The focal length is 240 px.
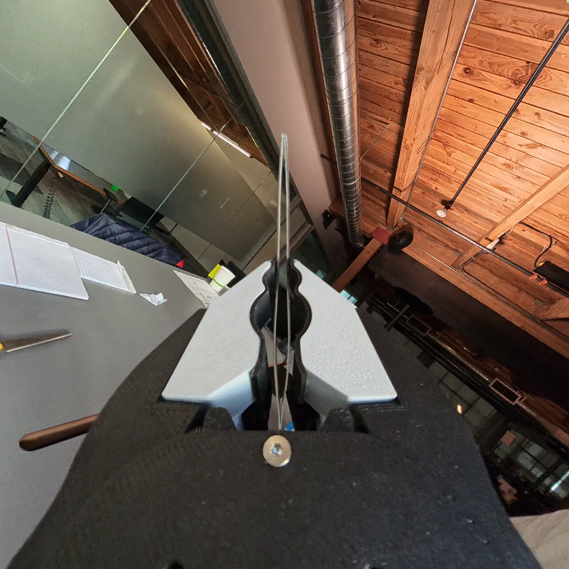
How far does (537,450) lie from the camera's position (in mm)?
4574

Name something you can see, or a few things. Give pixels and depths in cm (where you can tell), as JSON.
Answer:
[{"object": "metal duct", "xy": [338, 108], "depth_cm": 194.5}, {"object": "frosted glass wall", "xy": [108, 108]}, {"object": "grey table", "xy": [92, 354], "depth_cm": 37.5}, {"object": "brown wooden handle", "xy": [55, 432], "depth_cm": 26.0}, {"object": "wood ceiling", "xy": [461, 92], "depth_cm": 205.7}, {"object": "green band", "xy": [217, 283]}]

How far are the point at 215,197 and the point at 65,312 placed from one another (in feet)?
8.896

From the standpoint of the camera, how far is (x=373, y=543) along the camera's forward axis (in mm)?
39

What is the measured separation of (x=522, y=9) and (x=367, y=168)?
2.405 meters

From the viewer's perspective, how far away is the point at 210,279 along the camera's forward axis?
1.255 m

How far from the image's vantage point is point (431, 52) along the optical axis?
1711 mm

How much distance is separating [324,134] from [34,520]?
401.1 cm

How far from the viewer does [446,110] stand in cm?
226.7

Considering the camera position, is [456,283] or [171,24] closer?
[171,24]

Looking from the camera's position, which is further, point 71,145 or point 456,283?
point 456,283

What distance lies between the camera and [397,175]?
10.082ft

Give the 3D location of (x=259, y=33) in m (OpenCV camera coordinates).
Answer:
(-0.211, -2.090, 1.989)

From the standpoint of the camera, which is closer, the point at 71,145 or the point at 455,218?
the point at 71,145

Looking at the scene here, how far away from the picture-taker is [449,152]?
8.539 feet

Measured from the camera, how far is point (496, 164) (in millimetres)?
2353

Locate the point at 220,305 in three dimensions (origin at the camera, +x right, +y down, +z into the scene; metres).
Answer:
(-0.026, 0.008, 0.098)

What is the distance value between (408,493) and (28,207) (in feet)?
12.679
